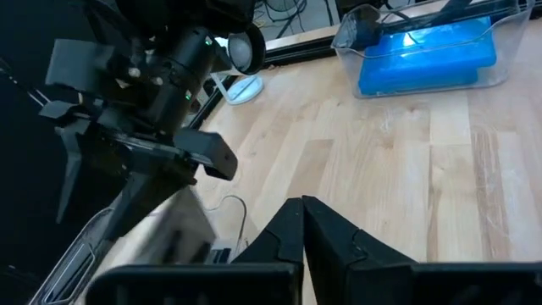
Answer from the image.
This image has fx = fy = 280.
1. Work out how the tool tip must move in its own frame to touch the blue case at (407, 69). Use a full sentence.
In the end effector's own frame, reaching the blue case takes a move of 21.2 cm to the right, 3.6 cm up and 37.8 cm forward.
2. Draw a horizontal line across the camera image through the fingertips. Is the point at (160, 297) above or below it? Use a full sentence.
The point at (160, 297) appears below the fingertips in the camera image.
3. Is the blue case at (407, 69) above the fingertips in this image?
Yes.
